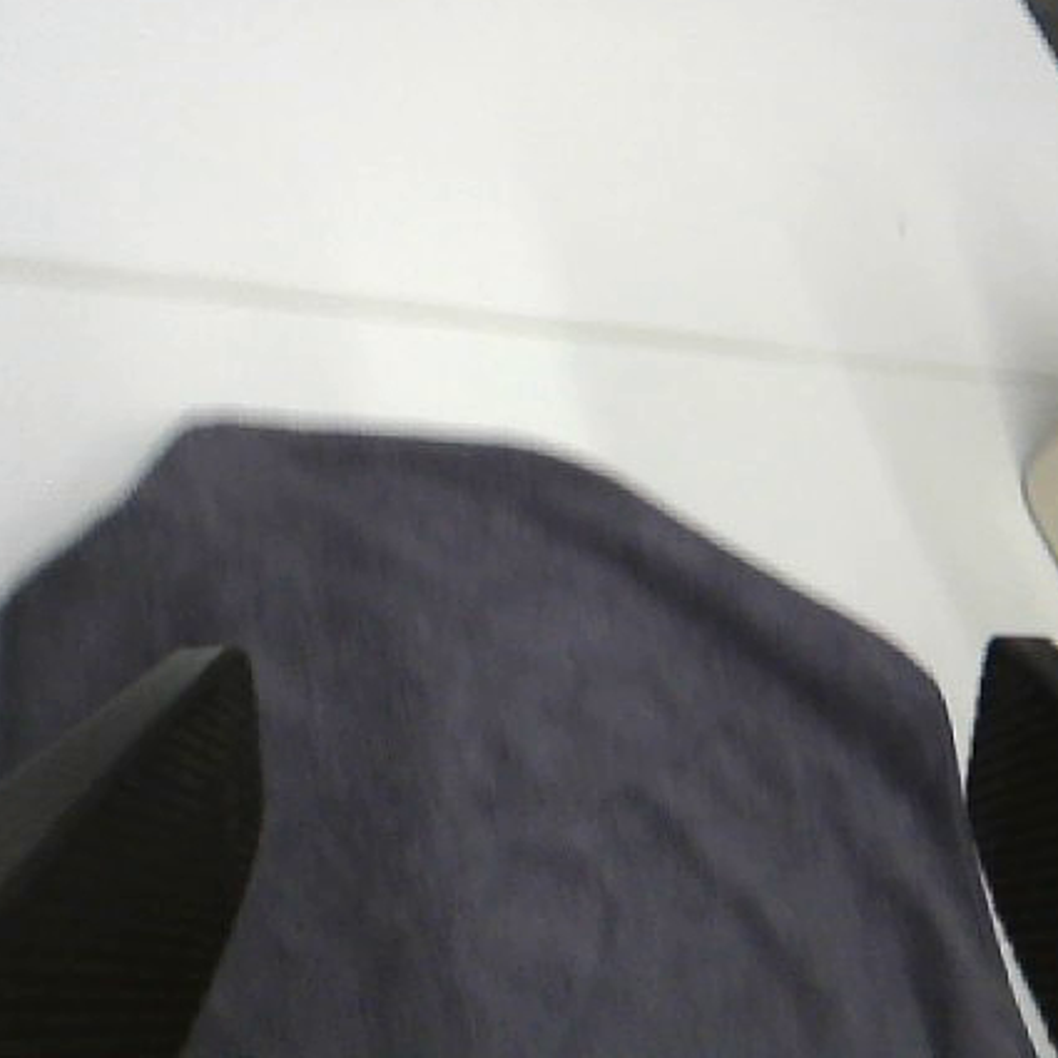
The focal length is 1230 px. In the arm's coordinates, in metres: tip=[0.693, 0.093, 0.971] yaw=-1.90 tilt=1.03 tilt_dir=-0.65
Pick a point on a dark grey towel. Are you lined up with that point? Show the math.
Dark grey towel: at (608, 797)
Spot straight below the gripper: (116, 1031)
Error right in the image ~ 0.138 m
Error up in the image ~ 0.076 m
Image right, in the arm's axes = (cos(yaw), sin(yaw)) = (cos(-1.90), sin(-1.90)) = (-0.323, -0.946)
Image up, in the arm's axes = (-sin(yaw), cos(yaw)) = (0.946, -0.323)
Move = error right * image right + error up * image up = 0.138 * (-0.323, -0.946) + 0.076 * (0.946, -0.323) = (0.027, -0.155) m
Goal = tip + move = (0.693, 0.093) + (0.027, -0.155) = (0.720, -0.062) m
Length of the move = sqrt(0.027**2 + (-0.155)**2) = 0.157 m
Lined up (within 0.02 m)? 0.157 >= 0.02, so no
